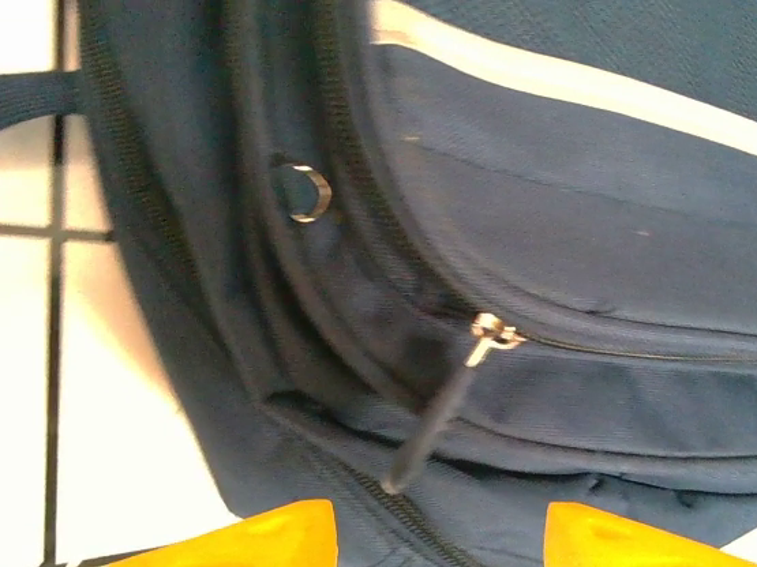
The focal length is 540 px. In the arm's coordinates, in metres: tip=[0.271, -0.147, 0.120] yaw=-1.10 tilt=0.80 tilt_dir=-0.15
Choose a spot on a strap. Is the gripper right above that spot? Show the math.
Strap: pixel (29, 94)
Going straight down, the gripper lands at: (311, 484)
Error right in the picture ≈ -0.081 m
Error up in the picture ≈ 0.114 m
Picture right, in the arm's axes = (cos(yaw), sin(yaw)) = (cos(-1.10), sin(-1.10)) = (0.454, -0.891)
Picture up, in the arm's axes = (-sin(yaw), cos(yaw)) = (0.891, 0.454)
Move = error right × picture right + error up × picture up = -0.081 × (0.454, -0.891) + 0.114 × (0.891, 0.454) = (0.065, 0.124) m
New position = tip + move = (0.271, -0.147) + (0.065, 0.124) = (0.336, -0.023) m
Distance to move = √(0.065² + 0.124²) = 0.140 m
Lined up (within 0.02 m)? 0.140 ≥ 0.02, so no
